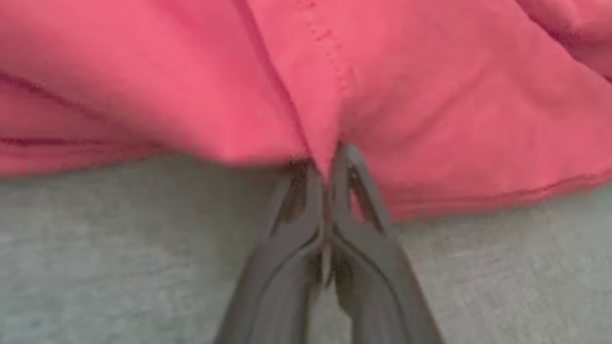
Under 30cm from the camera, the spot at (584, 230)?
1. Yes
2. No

1. Yes

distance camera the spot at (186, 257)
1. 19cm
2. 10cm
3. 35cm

2. 10cm

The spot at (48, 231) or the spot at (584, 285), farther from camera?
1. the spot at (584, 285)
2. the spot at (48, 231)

1. the spot at (584, 285)

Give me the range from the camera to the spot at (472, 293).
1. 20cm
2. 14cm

2. 14cm

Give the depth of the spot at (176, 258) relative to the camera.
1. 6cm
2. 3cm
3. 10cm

3. 10cm

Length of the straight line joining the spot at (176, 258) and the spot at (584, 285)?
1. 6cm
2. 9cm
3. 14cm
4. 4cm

3. 14cm

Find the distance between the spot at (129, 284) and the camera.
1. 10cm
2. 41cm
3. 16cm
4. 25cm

1. 10cm

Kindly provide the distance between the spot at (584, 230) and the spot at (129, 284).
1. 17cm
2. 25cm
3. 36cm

1. 17cm

